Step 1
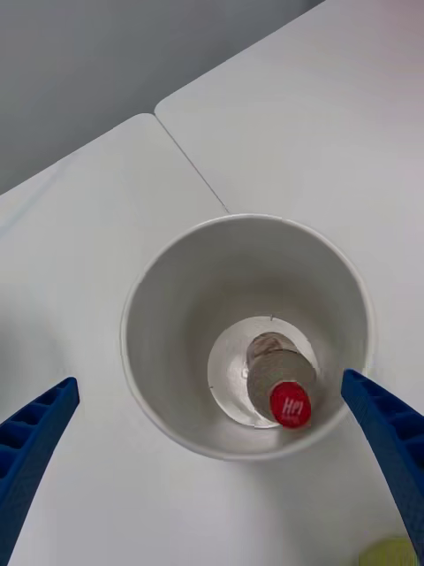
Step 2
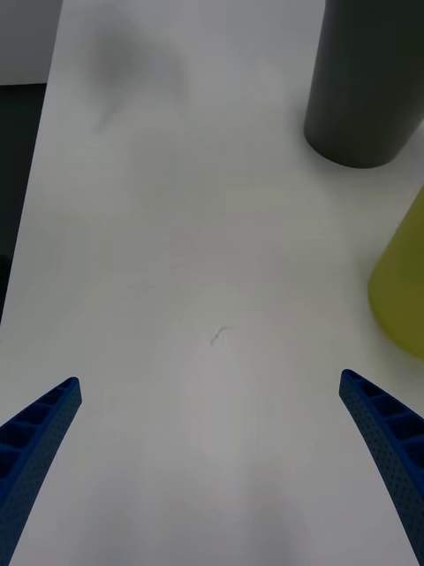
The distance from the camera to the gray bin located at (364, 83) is 403mm.
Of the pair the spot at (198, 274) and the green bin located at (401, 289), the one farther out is the spot at (198, 274).
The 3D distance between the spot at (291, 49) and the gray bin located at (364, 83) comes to 338mm.
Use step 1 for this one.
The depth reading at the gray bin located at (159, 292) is 342mm.
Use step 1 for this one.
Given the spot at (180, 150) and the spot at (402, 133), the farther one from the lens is the spot at (180, 150).
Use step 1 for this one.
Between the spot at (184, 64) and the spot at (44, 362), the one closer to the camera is the spot at (44, 362).
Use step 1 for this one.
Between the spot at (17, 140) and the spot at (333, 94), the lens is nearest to the spot at (333, 94).
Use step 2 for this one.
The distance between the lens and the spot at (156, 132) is 542mm.
